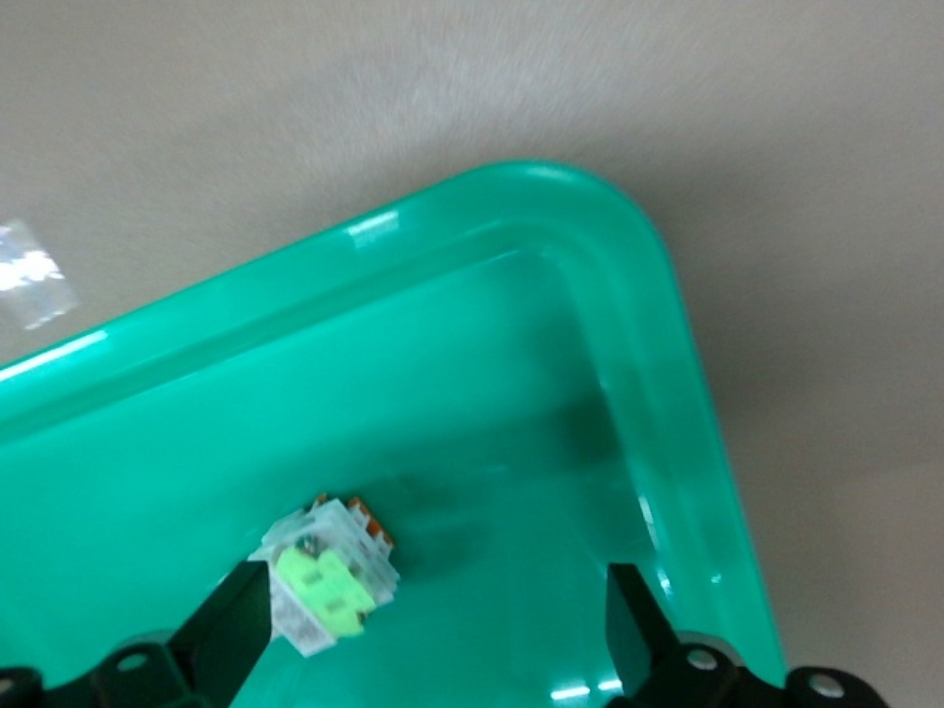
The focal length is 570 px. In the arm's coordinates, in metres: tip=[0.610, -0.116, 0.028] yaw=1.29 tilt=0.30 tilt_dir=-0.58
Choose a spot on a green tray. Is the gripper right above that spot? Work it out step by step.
Green tray: at (469, 357)
Spot straight below the gripper: (455, 503)
Gap right in the image ~ 0.006 m
Gap up in the image ~ 0.053 m
Image right, in the arm's axes = (cos(yaw), sin(yaw)) = (cos(1.29), sin(1.29)) = (0.277, 0.961)
Image up, in the arm's axes = (-sin(yaw), cos(yaw)) = (-0.961, 0.277)
Move = gap right * image right + gap up * image up = 0.006 * (0.277, 0.961) + 0.053 * (-0.961, 0.277) = (-0.049, 0.020) m
Goal = tip + move = (0.610, -0.116) + (-0.049, 0.020) = (0.561, -0.096) m
Length of the move = sqrt((-0.049)**2 + 0.020**2) = 0.053 m
Lined up (within 0.02 m)? 0.053 >= 0.02, so no
